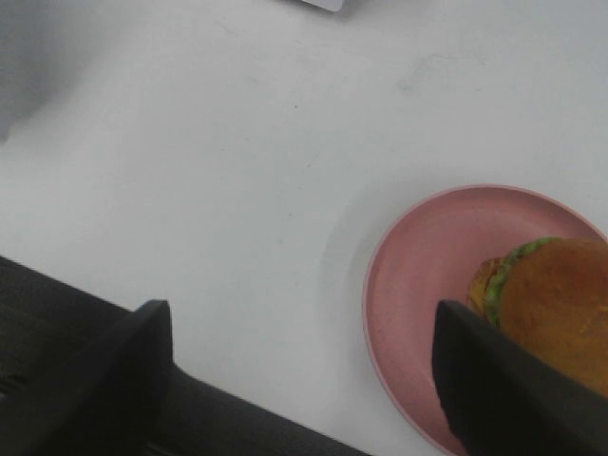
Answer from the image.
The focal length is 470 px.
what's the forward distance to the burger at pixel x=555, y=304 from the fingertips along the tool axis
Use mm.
129 millimetres

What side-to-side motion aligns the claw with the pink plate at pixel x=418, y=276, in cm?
right by 9.1 centimetres

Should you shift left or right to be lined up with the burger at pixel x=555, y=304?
right

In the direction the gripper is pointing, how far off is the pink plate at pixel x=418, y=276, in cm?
21.5 centimetres

